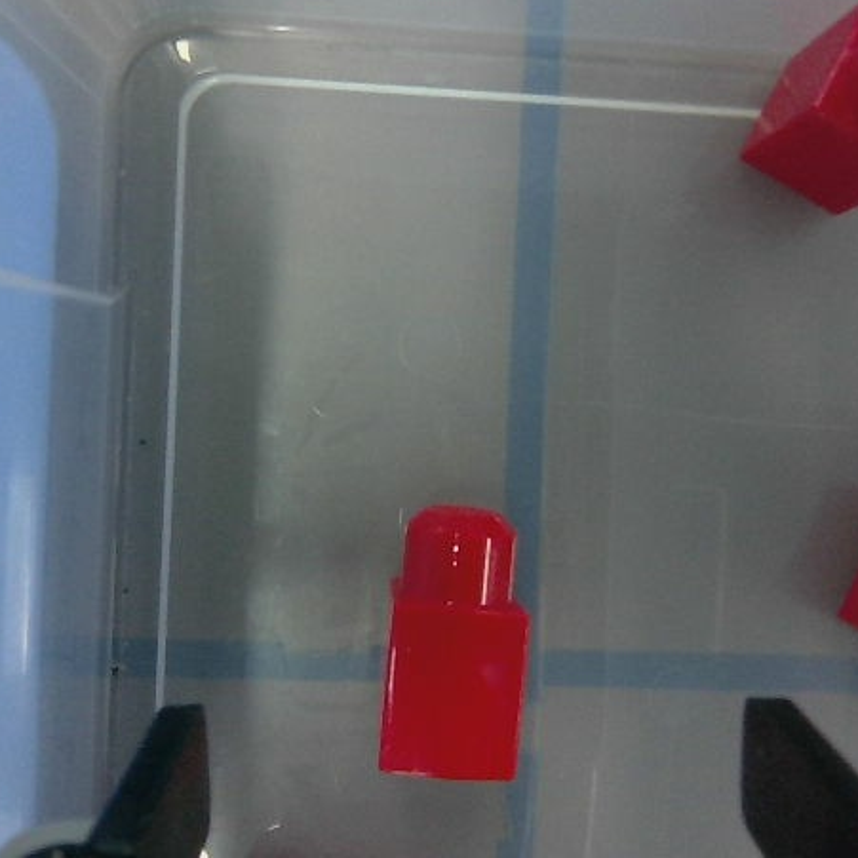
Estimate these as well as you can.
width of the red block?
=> about 31 millimetres
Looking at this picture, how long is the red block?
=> about 61 millimetres
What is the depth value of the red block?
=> about 192 millimetres
